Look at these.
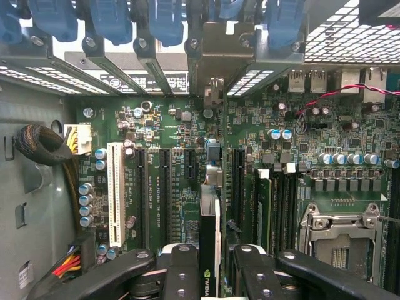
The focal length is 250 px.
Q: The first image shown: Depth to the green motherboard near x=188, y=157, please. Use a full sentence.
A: The green motherboard near x=188, y=157 lies at roughly 207 millimeters from the camera.
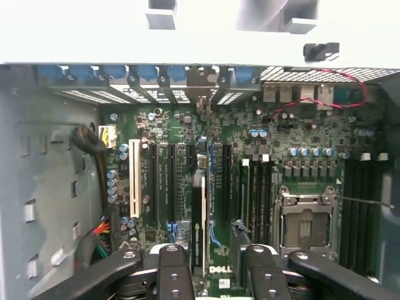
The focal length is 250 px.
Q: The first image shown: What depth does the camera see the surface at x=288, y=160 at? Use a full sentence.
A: The image puts the surface at x=288, y=160 at a depth of 209 millimeters.
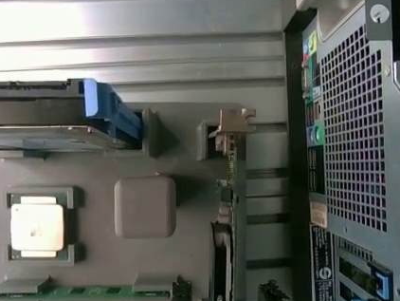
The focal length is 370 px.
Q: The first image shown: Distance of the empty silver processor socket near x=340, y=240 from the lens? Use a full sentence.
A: The empty silver processor socket near x=340, y=240 lies at roughly 218 millimeters from the camera.
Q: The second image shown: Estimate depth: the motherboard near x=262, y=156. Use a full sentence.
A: The camera is separated from the motherboard near x=262, y=156 by 264 millimeters.
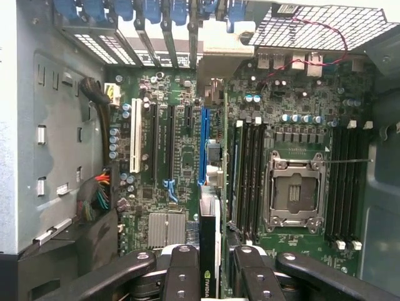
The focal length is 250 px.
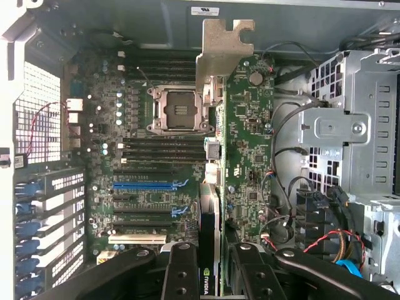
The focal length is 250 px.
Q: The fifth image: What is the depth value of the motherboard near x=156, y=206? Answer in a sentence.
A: The distance from the camera to the motherboard near x=156, y=206 comes out to 380 millimeters.
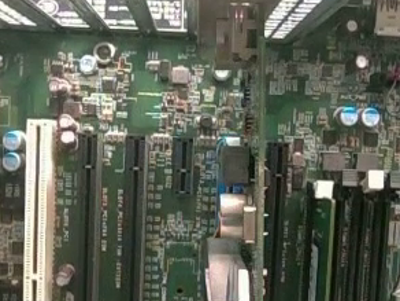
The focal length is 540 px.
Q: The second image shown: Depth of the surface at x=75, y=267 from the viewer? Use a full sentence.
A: The surface at x=75, y=267 has a depth from the camera of 216 millimeters.
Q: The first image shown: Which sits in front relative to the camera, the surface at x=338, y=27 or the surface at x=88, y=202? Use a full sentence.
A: Of the surface at x=88, y=202 and the surface at x=338, y=27, the one nearer the lens is the surface at x=338, y=27.
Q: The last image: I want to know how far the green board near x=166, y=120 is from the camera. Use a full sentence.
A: Looking through the camera, the green board near x=166, y=120 is about 240 millimeters away.
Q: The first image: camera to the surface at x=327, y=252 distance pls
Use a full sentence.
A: Measured from the camera, the surface at x=327, y=252 is 219 millimeters away.
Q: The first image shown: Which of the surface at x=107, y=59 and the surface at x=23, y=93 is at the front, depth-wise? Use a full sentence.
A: Looking at the surface at x=107, y=59 and the surface at x=23, y=93, what sits nearer the lens is the surface at x=107, y=59.
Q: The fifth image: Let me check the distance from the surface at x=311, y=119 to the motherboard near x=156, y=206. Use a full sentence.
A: The distance separating the surface at x=311, y=119 and the motherboard near x=156, y=206 is roughly 251 millimeters.
